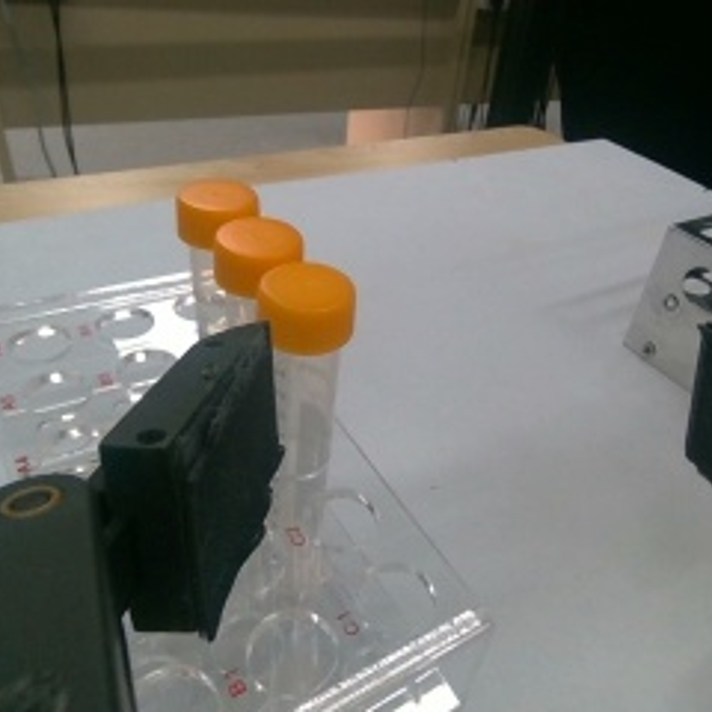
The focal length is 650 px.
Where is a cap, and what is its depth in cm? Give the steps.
Pixel: (307, 292)
Edge pixels: (259, 308), (354, 308)
Span in pixels = 354 - 259 = 95 px
Actual span ~ 2.0 cm
Distance from the camera = focal length * actual span / span in pixels = 650 * 2.0 / 95 = 13.7 cm
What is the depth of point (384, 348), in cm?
32.8
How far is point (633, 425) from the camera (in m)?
0.306
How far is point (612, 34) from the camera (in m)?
1.341
